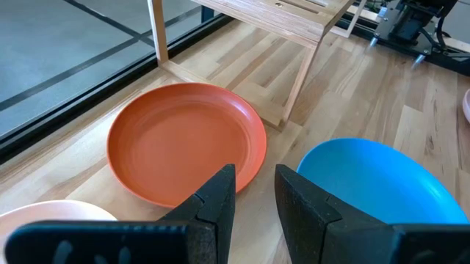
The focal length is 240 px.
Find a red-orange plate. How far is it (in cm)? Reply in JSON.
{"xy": [188, 129], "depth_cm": 34.0}
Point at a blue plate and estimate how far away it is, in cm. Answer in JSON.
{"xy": [361, 171], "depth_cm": 32.4}
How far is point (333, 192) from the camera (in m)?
0.300
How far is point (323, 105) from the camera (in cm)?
41.3
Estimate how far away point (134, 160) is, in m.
0.296
